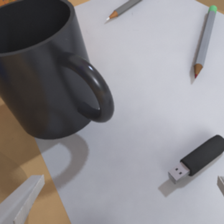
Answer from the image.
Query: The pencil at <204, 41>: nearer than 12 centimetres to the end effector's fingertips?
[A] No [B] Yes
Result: A
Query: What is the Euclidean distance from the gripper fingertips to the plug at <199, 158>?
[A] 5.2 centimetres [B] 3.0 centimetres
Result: A
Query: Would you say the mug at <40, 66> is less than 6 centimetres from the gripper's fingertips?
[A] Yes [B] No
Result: B
